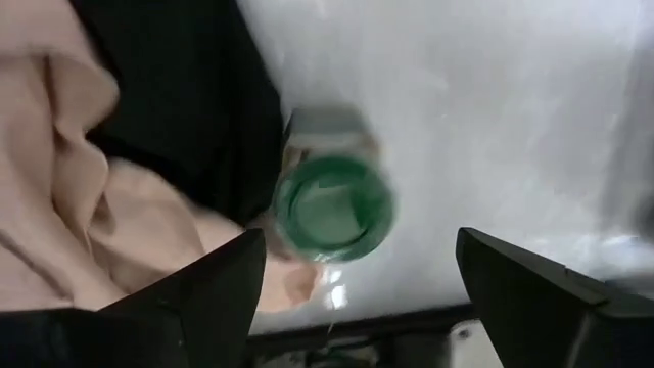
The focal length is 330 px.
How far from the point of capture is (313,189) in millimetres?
124

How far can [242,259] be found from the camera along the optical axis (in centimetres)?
8.5

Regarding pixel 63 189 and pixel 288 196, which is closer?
pixel 288 196

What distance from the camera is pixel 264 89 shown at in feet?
0.619

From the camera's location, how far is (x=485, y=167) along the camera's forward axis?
9.35 inches

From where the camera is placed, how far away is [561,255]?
269mm

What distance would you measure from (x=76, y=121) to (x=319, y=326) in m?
0.225

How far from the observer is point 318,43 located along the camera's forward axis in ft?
0.664

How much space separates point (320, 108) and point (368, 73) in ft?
0.124

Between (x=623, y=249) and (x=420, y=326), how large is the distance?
0.177m

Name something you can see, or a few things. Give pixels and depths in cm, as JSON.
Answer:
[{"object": "black cloth", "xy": [195, 93], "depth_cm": 16.4}, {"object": "green-lidded jar", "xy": [336, 208], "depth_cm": 12.7}, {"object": "tan cloth", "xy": [61, 194], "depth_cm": 17.0}]

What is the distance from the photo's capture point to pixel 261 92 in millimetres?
187

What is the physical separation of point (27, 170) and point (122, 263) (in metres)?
0.064

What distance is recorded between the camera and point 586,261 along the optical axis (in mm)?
272

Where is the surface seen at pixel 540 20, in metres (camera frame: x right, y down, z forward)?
(0.129, -0.101, 0.204)

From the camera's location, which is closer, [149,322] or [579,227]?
[149,322]

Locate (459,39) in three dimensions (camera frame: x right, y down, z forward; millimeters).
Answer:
(79, -90, 206)

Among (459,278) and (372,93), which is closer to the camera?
(372,93)
